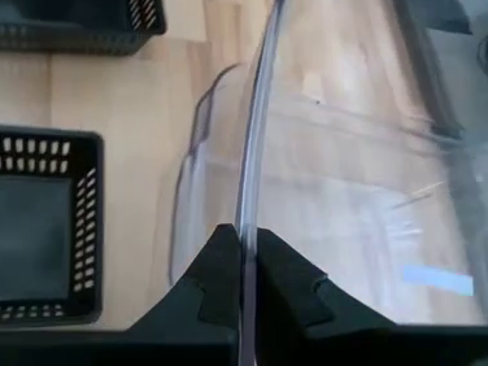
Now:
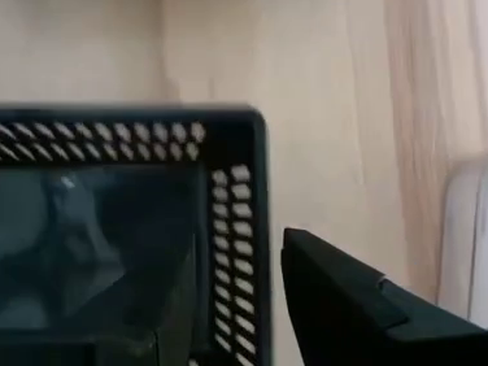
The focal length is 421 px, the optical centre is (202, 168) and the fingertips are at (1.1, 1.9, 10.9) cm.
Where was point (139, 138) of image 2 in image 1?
[28, 150]
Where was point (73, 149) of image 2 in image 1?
out of view
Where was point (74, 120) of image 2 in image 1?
out of view
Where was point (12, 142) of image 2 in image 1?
out of view
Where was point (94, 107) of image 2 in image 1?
[4, 126]
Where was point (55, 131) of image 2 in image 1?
out of view
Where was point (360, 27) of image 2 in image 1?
[176, 106]
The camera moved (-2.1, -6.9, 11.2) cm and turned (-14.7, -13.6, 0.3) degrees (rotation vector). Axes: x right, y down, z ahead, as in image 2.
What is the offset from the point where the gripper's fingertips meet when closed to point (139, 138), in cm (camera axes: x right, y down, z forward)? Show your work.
Match in image 1: (28, 150)
Lens distortion: small
With the camera's turn undone = (28, 150) rotated by (14.7, 13.6, -0.3) degrees = (132, 43)
Parallax in y = 43 - 138 = -95 px
Pixels from centre = 43 - 168 = -125 px
Depth = (focal length * move down - pixels from centre * move ahead) / parallax = (421 * (-6.9) - (-125) * 11.2) / (-95) = (-2904.9 - (-1400)) / (-95) = -1504.9 / (-95) = 15.8 cm
Right of the camera = (x - centre x) * depth / focal length = (139 - 202) * 15.8 / 421 = -2.4 cm
Down from the camera = (y - centre y) * depth / focal length = (138 - 168) * 15.8 / 421 = -1.1 cm
Offset = (right, down, depth) - fingertips = (-2.4, -1.1, 15.8) - (1.1, 1.9, 10.9) = (-3.5, -3.0, 4.9) cm
Would the fingertips close on that exact spot? no
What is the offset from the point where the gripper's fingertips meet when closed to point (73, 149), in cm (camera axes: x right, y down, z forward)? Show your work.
Match in image 1: out of view, so can't triangulate
Depth by eye ≈ 17.2 cm
Right of the camera = (x - centre x) * depth / focal length = (73 - 202) * 17.2 / 421 = -5.3 cm
Down from the camera = (y - centre y) * depth / focal length = (149 - 168) * 17.2 / 421 = -0.8 cm
Offset = (right, down, depth) - fingertips = (-5.3, -0.8, 17.2) - (1.1, 1.9, 10.9) = (-6.4, -2.7, 6.3) cm
Would the fingertips close on that exact spot? no
